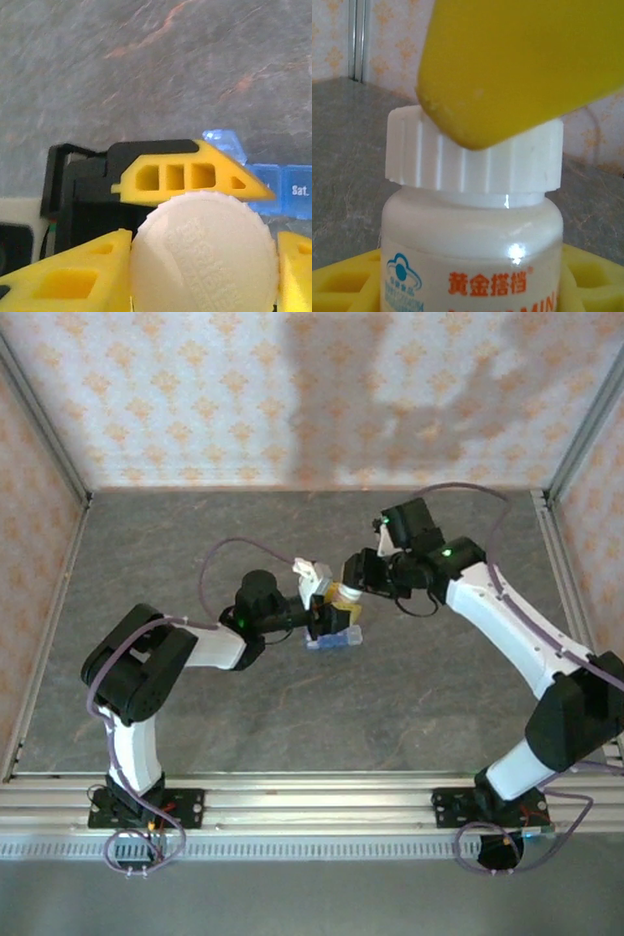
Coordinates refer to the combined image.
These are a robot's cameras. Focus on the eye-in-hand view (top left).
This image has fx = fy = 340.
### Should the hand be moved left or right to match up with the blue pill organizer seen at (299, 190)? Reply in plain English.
Measured against the claw, the blue pill organizer seen at (299, 190) lies right.

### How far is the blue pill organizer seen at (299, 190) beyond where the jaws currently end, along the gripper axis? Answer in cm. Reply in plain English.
In the gripper's forward direction, the gap from the tips to the blue pill organizer seen at (299, 190) measures 13.9 cm.

